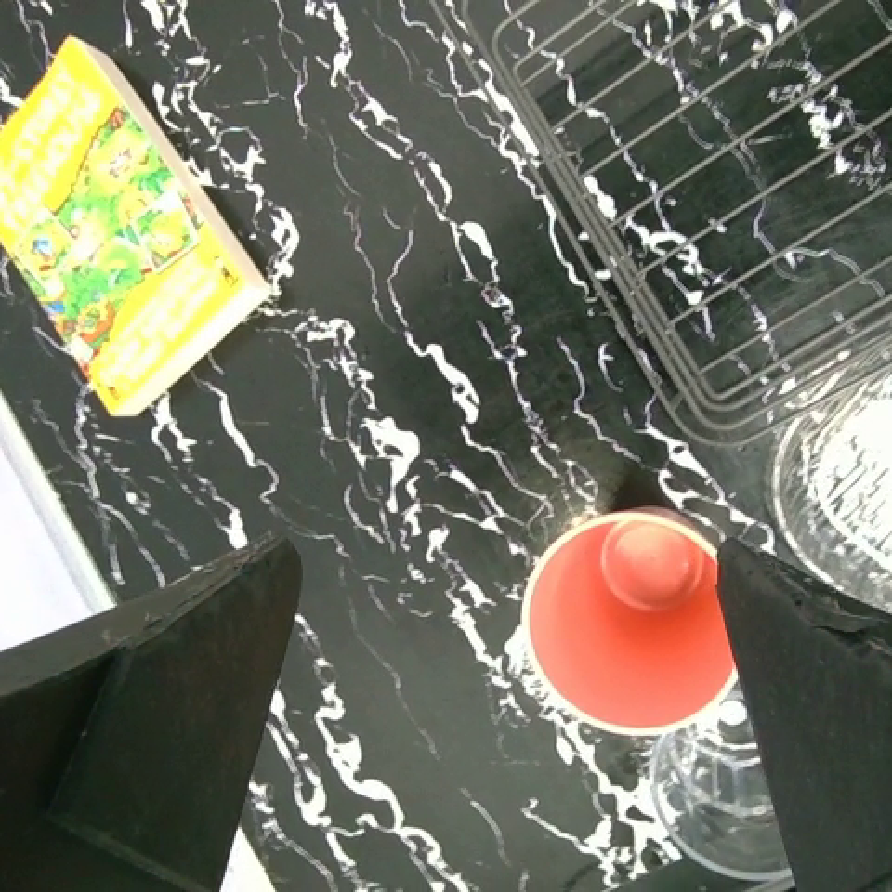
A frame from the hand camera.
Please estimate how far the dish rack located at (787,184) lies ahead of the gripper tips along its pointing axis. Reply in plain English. About 10.6 in.
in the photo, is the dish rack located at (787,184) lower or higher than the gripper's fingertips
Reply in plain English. The dish rack located at (787,184) is higher in the photo.
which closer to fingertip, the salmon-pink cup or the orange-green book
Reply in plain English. The salmon-pink cup is nearest.
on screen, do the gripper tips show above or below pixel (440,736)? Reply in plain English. The gripper tips appear above pixel (440,736) in the shot.
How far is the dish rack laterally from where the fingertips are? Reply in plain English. It comes to 5.5 in to the right.
